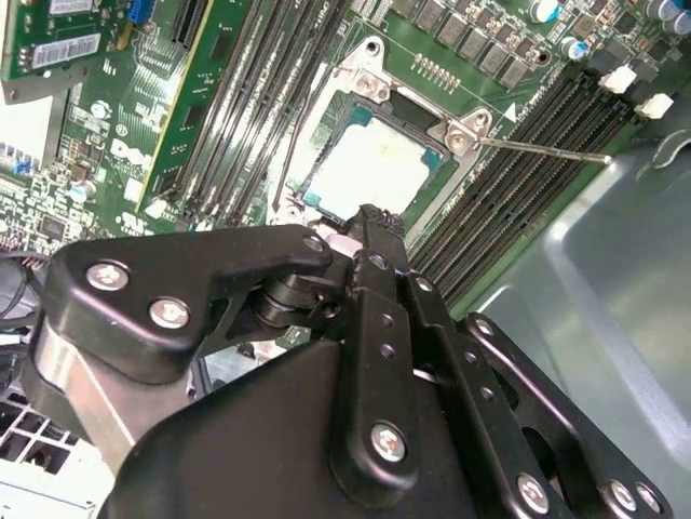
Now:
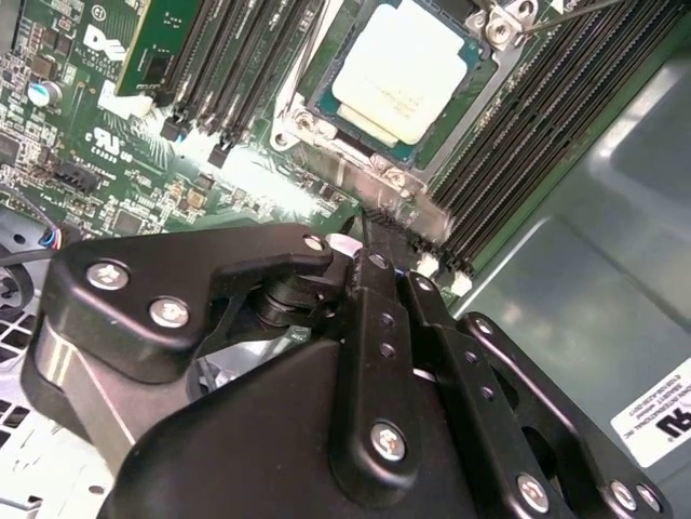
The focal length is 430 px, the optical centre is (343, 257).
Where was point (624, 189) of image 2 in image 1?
[565, 276]
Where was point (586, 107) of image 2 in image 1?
[541, 195]
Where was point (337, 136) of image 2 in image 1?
[321, 221]
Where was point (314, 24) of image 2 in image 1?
[297, 134]
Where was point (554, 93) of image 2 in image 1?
[511, 184]
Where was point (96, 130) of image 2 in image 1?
[124, 214]
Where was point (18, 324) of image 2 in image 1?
hidden
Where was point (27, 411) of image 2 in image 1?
hidden
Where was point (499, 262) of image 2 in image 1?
hidden
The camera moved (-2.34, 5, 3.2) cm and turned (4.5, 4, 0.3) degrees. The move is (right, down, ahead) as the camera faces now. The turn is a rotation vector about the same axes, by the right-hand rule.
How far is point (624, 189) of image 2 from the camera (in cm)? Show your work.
Same point in image 1: (565, 276)
Lens distortion: small
Without the rotation = (565, 276) rotated by (-4.5, -4, -0.3) degrees = (530, 308)
Disparity in y = 308 - 189 = 119 px
Pixels from centre = 308 - 257 = 51 px
Depth = (focal length · move down - pixels from centre · move ahead) / disparity = (430 · 5 - 51 · 3.2) / 119 = (2150 - 163.2) / 119 = 1986.8 / 119 = 16.7 cm
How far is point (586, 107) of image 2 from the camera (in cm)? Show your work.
Same point in image 1: (541, 195)
Lens distortion: small
Without the rotation = (541, 195) rotated by (-4.5, -4, -0.3) degrees = (504, 230)
Disparity in y = 230 - 107 = 123 px
Pixels from centre = 230 - 257 = -27 px
Depth = (focal length · move down - pixels from centre · move ahead) / disparity = (430 · 5 - (-27) · 3.2) / 123 = (2150 - (-86.4)) / 123 = 2236.4 / 123 = 18.2 cm
